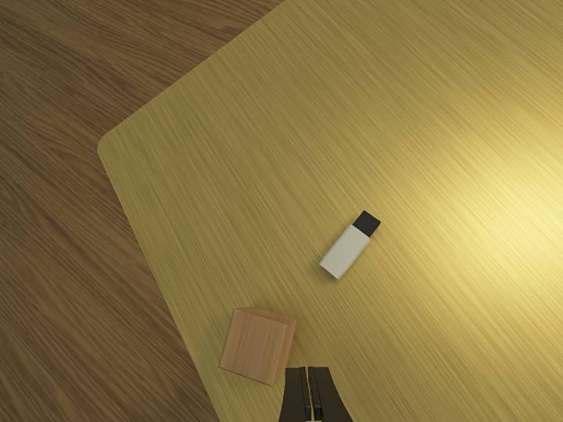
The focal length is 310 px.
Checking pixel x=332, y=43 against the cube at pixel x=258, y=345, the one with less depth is the cube at pixel x=258, y=345.
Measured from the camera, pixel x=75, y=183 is 32 centimetres away.
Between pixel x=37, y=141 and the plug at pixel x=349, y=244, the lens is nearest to the plug at pixel x=349, y=244.
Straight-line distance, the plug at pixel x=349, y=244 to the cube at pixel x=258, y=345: 9 centimetres.
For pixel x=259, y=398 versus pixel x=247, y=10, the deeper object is pixel x=247, y=10.
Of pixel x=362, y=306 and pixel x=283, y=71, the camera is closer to pixel x=362, y=306.
